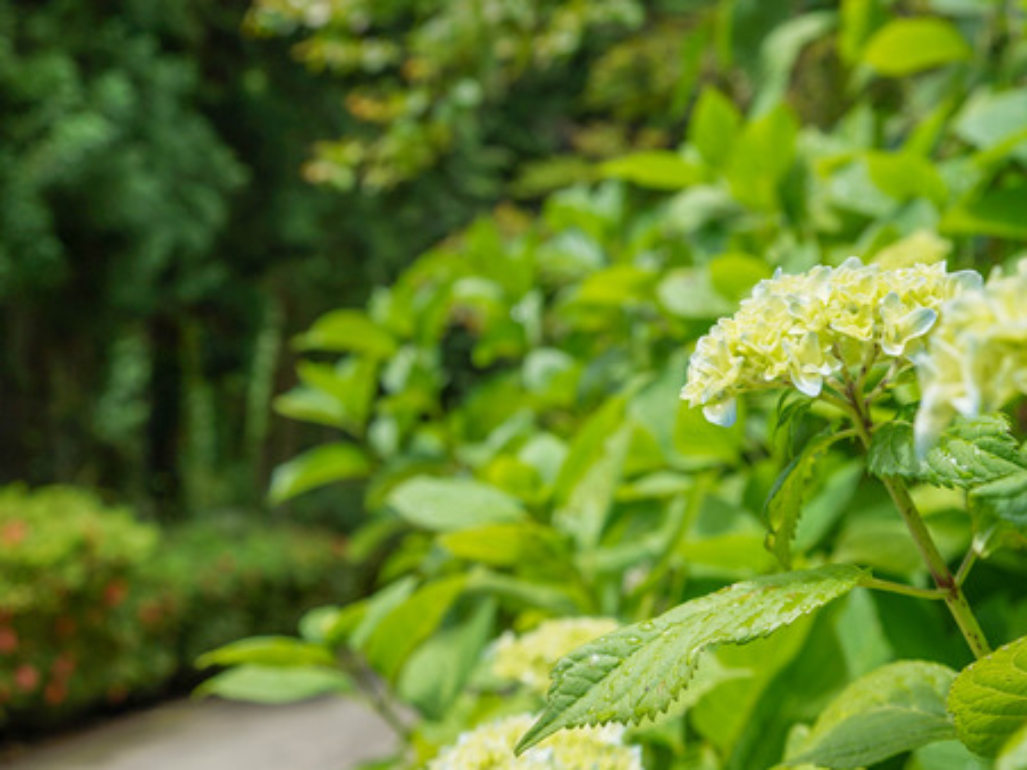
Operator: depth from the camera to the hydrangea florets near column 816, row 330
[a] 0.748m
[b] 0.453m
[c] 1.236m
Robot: b
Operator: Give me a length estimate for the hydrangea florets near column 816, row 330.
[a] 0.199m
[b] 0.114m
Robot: b
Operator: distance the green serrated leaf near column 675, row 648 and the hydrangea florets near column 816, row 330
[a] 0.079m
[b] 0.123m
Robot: b
